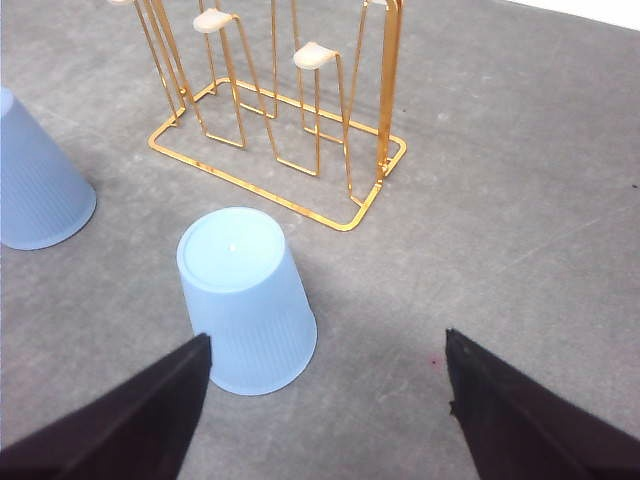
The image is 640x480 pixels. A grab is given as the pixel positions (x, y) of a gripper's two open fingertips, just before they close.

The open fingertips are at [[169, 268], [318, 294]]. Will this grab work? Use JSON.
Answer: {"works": true}

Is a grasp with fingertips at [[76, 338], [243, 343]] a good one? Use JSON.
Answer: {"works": false, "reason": "slips"}

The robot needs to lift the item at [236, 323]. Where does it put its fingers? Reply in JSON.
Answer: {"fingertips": [[168, 313], [312, 270]]}

